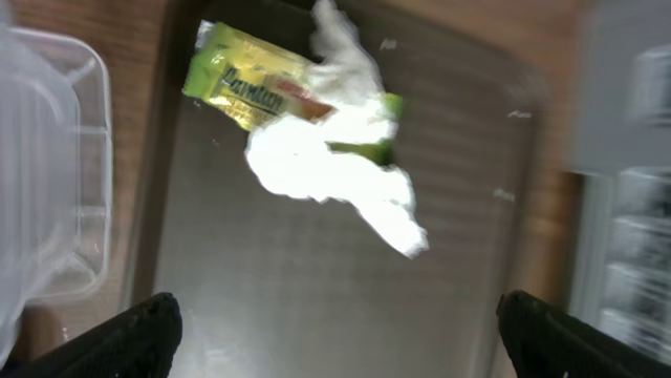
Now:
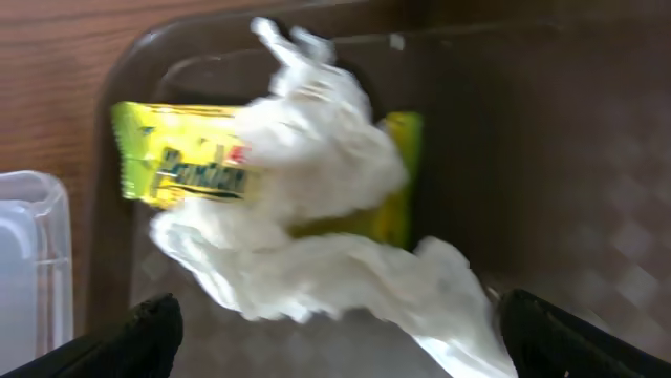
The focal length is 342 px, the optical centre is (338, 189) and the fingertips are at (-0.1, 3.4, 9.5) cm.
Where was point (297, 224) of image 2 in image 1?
[332, 143]
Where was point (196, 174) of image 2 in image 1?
[249, 91]
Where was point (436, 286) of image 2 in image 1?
[393, 188]
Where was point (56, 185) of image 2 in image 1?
[96, 60]
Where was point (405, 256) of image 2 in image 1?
[381, 170]
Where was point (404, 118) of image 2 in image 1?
[393, 96]
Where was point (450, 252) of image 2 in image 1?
[402, 173]
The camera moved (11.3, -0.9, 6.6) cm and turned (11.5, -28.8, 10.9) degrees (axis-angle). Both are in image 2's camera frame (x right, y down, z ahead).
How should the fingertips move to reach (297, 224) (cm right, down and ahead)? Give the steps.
Match in image 1: (332, 143)
Lens distortion: small
Without the rotation = (332, 143) rotated by (-11.5, 28.8, -10.9) degrees = (514, 196)
Shift in x = 514 − 297 = 217 px
Pixels from centre = 514 − 338 = 176 px
Depth = (focal length × move right − pixels from centre × move ahead) ÷ shift = (342 × 11.3 − 176 × 6.6) ÷ 217 = (3864.6 − 1161.6) ÷ 217 = 2703 ÷ 217 = 12.5 cm
Right of the camera = (x − centre x) × depth ÷ focal length = (297 − 338) × 12.5 ÷ 342 = -1.5 cm
Down from the camera = (y − centre y) × depth ÷ focal length = (224 − 189) × 12.5 ÷ 342 = 1.3 cm
From the fingertips = (right, down, depth) − fingertips = (-1.5, 1.3, 12.5) − (-0.1, 3.4, 9.5) = (-1.4, -2.1, 3.0) cm
Between the fingers? no
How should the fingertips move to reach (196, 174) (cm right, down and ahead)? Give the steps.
Match in image 1: (249, 91)
Lens distortion: small
Without the rotation = (249, 91) rotated by (-11.5, 28.8, -10.9) degrees = (414, 165)
Shift in x = 414 − 196 = 218 px
Pixels from centre = 414 − 338 = 76 px
Depth = (focal length × move right − pixels from centre × move ahead) ÷ shift = (342 × 11.3 − 76 × 6.6) ÷ 218 = (3864.6 − 501.6) ÷ 218 = 3363 ÷ 218 = 15.4 cm
Right of the camera = (x − centre x) × depth ÷ focal length = (196 − 338) × 15.4 ÷ 342 = -6.4 cm
Down from the camera = (y − centre y) × depth ÷ focal length = (174 − 189) × 15.4 ÷ 342 = -0.7 cm
From the fingertips = (right, down, depth) − fingertips = (-6.4, -0.7, 15.4) − (-0.1, 3.4, 9.5) = (-6.3, -4.1, 5.9) cm
Between the fingers? no
